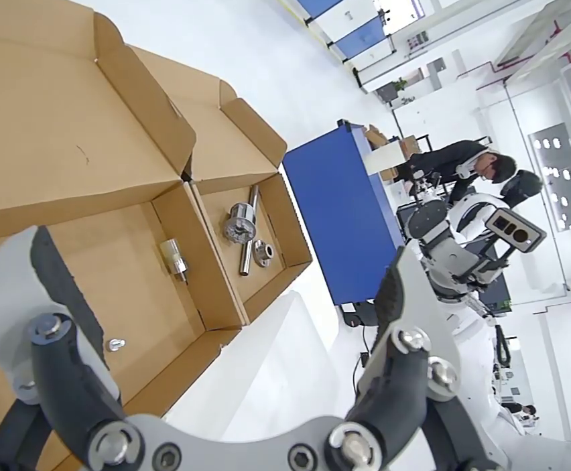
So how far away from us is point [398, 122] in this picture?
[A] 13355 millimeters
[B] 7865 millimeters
[B] 7865 millimeters
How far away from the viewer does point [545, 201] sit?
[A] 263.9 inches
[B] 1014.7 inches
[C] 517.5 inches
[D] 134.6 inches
[A] 263.9 inches
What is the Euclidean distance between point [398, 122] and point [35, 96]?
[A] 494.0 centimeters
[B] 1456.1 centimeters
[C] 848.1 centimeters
[C] 848.1 centimeters
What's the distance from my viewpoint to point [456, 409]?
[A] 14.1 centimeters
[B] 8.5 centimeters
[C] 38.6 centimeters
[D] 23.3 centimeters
[B] 8.5 centimeters
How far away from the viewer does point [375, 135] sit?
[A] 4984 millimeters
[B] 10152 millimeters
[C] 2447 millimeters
[C] 2447 millimeters
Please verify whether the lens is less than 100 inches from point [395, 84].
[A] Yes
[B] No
[B] No
